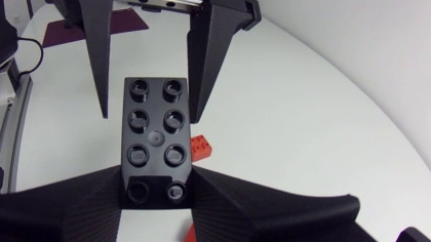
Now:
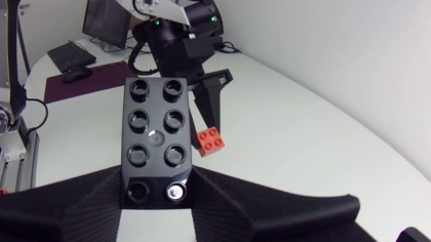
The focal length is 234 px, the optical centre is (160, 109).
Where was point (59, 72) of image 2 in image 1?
[61, 17]
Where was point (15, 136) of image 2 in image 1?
[4, 79]
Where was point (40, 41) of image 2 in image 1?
out of view
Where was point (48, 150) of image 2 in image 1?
[41, 97]
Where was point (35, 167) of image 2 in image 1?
[24, 114]
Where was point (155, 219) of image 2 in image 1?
hidden
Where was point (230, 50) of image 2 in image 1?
hidden
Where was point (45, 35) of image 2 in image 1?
out of view
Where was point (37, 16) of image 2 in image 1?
out of view
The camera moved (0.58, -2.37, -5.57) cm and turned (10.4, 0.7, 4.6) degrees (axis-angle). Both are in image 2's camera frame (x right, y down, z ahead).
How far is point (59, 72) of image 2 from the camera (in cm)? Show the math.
In image 1: (61, 17)
Lens distortion: too large to triangulate
Estimated depth ≈ 96.8 cm
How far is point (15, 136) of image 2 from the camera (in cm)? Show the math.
In image 1: (4, 79)
Lens distortion: too large to triangulate
Estimated depth ≈ 42.3 cm
